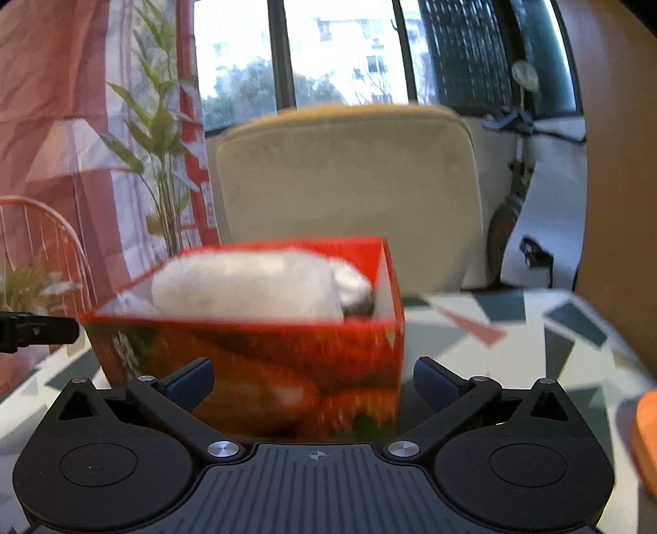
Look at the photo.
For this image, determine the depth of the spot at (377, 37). I'd say 133.8 cm.
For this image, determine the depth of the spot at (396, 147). I'd say 37.6 cm.
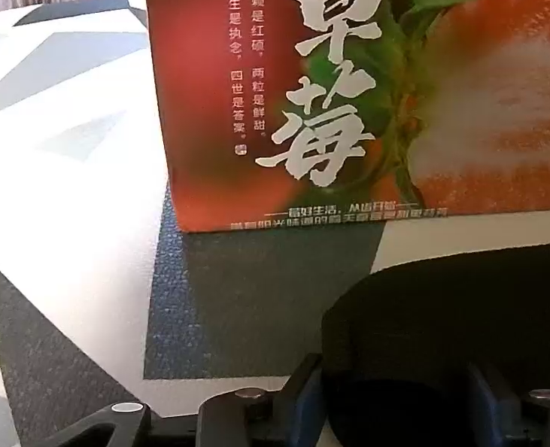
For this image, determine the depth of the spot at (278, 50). I'd say 17.4 cm.
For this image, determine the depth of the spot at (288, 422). I'd say 10.0 cm.
